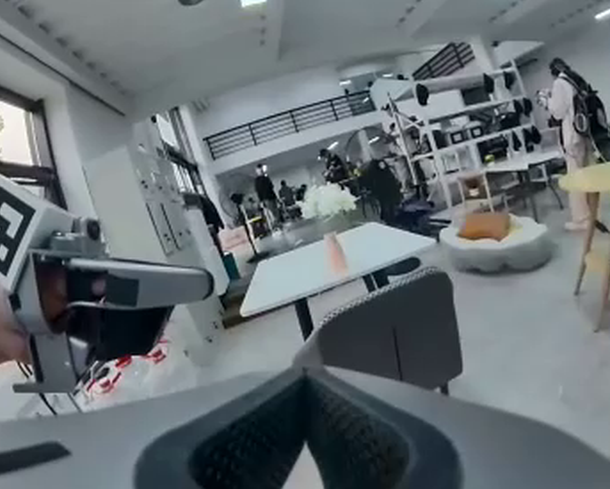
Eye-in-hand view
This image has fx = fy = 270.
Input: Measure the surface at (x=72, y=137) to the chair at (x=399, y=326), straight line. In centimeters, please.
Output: It comes to 249.3cm.
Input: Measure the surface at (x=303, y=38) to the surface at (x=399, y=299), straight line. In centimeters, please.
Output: It comes to 345.0cm.
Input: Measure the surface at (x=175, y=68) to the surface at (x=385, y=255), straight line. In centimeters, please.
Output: It comes to 311.2cm.
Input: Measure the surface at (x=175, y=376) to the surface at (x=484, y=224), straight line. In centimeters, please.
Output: It comes to 242.1cm.
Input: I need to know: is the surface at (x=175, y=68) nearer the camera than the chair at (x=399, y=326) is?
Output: Nope
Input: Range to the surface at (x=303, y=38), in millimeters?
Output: Roughly 2750mm from the viewpoint.
